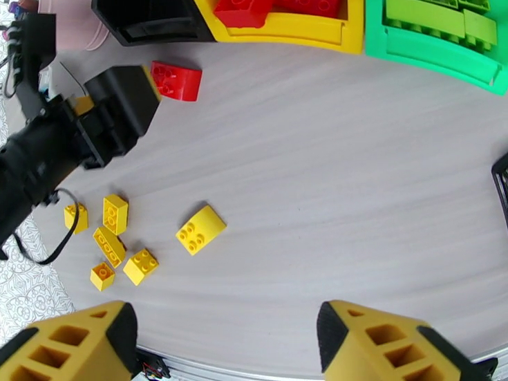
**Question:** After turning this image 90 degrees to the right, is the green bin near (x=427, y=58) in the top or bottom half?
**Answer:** bottom

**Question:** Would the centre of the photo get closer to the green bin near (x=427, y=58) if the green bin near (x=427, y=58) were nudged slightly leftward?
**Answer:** yes

